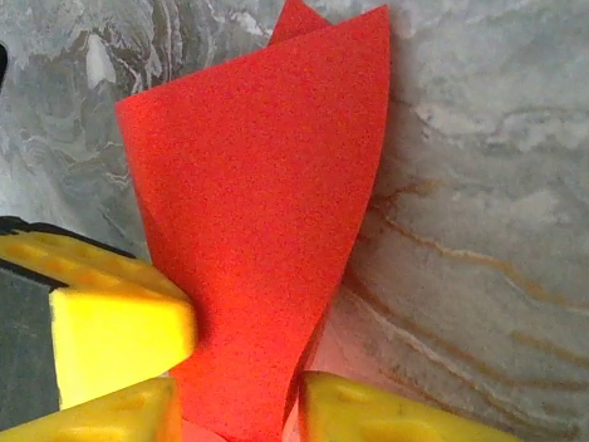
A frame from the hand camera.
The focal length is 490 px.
gripper lateral delta to the paper located at (259, 199) = 0.4 centimetres to the right.
fingers to the paper located at (259, 199) forward along the gripper's pointing direction = 3.1 centimetres.
the paper located at (259, 199) height off gripper centerline, wrist view = 2.7 centimetres up.
